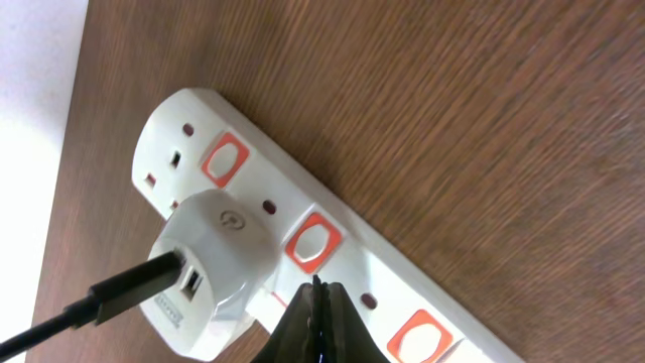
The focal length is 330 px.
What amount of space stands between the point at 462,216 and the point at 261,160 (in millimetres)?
86

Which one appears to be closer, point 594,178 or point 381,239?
point 594,178

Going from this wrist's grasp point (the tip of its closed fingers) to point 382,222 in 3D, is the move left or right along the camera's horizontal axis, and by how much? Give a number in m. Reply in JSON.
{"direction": "right", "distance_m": 0.028}

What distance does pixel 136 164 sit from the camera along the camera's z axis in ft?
0.581

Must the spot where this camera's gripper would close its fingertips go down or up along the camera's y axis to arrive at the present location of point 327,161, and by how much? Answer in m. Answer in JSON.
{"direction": "up", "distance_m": 0.043}

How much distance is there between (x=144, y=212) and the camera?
0.229 meters

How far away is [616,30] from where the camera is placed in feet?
0.318

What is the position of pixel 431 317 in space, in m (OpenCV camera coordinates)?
(0.042, 0.051, 0.122)

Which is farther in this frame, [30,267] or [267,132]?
[30,267]

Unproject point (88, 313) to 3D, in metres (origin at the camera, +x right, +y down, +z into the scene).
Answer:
(-0.069, 0.039, 0.096)

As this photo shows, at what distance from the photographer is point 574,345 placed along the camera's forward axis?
118 mm

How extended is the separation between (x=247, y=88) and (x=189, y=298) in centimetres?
10.1

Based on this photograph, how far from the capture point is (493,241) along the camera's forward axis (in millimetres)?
124

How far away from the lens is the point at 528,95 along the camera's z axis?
4.33 inches

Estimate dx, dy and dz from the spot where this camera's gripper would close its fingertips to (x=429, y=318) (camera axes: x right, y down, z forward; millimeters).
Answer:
(41, 17, 27)

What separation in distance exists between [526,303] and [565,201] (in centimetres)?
4.2

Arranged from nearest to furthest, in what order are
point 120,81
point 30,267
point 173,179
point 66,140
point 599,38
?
point 599,38, point 173,179, point 120,81, point 66,140, point 30,267

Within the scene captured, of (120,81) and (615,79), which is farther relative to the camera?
(120,81)

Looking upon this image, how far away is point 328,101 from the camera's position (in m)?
0.146

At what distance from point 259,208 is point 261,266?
0.028 metres

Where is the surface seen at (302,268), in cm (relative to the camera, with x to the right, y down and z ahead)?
(-0.7, 3.7, 13.7)

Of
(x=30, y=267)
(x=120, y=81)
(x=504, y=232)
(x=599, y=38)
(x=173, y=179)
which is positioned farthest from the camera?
(x=30, y=267)

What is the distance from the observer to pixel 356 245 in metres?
0.131

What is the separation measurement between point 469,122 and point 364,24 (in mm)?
57

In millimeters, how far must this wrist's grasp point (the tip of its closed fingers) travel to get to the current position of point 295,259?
44

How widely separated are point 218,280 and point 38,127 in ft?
0.701

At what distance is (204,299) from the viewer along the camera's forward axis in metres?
0.118
